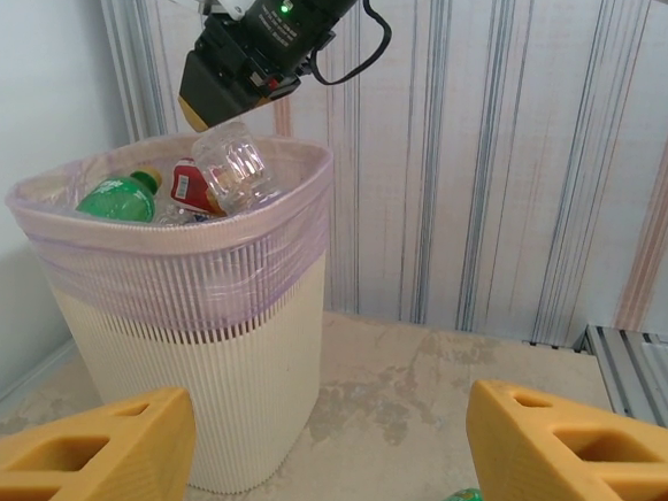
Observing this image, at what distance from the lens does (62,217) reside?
1.009ft

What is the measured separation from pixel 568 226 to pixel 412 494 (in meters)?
0.411

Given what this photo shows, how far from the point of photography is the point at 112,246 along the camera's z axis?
0.301 m

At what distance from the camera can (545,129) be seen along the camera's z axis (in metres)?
0.579

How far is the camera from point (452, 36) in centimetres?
56.4

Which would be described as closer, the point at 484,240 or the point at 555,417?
the point at 555,417

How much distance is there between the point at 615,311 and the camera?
0.659 meters

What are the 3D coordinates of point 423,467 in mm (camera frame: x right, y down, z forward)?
(93, 226, 472)

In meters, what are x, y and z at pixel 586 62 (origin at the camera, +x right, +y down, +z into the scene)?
(0.303, -0.225, 0.534)

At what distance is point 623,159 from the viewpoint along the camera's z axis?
0.568 m

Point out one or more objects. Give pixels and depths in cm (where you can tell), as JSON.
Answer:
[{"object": "green bottle", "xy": [115, 197], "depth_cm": 42.3}, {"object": "clear bottle", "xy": [237, 168]}, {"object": "table", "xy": [420, 382], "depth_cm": 58.1}, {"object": "bin", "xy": [202, 347], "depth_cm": 34.1}, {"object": "pink bag", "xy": [179, 270], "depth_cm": 30.1}]

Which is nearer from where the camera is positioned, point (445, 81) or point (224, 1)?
point (224, 1)

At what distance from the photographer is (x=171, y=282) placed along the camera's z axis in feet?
1.002

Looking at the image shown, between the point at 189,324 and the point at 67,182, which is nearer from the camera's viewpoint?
the point at 189,324

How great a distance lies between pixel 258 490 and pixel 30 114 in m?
0.589

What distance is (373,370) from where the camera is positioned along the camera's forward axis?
0.602m

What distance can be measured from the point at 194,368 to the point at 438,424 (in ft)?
0.999

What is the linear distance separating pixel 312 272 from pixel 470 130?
0.326 meters
